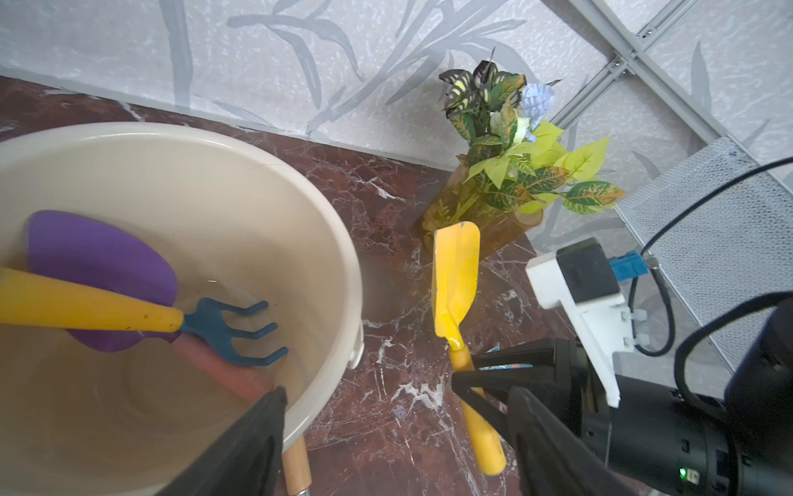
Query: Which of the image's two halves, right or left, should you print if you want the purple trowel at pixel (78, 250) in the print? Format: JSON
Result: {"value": "left"}
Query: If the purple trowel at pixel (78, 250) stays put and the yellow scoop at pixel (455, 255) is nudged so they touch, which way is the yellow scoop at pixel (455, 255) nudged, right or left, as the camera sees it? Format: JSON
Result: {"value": "left"}
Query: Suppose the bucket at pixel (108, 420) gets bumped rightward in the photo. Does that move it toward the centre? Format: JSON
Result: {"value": "yes"}
